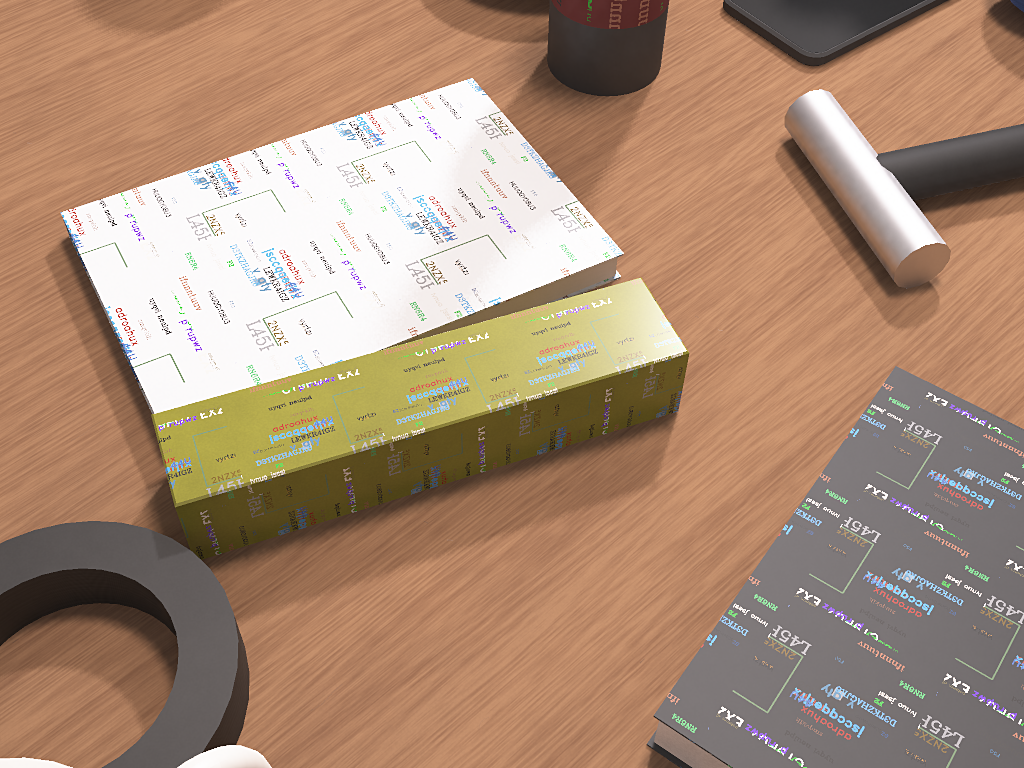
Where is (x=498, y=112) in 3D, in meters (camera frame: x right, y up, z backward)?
(-0.007, 0.131, -0.589)

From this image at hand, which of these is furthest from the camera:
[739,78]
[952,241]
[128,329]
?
[739,78]

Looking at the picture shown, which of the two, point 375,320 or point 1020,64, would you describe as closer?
point 375,320

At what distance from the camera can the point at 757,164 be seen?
59.0 cm

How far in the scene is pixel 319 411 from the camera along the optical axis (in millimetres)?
443

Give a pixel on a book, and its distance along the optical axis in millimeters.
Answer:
[335,246], 529 millimeters

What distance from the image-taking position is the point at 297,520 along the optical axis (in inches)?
17.70

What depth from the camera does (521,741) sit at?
0.404 meters

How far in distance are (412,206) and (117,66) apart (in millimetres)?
202

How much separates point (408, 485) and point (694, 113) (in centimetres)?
26.8

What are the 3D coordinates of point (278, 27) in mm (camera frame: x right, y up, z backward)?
(-126, 192, -657)

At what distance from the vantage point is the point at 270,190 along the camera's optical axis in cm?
55.2

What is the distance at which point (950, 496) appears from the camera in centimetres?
44.0

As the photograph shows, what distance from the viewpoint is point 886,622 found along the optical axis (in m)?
0.408

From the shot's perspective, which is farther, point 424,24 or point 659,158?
point 424,24

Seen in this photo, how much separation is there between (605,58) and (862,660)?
0.333 metres

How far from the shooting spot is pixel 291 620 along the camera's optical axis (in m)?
0.431

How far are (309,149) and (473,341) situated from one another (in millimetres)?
161
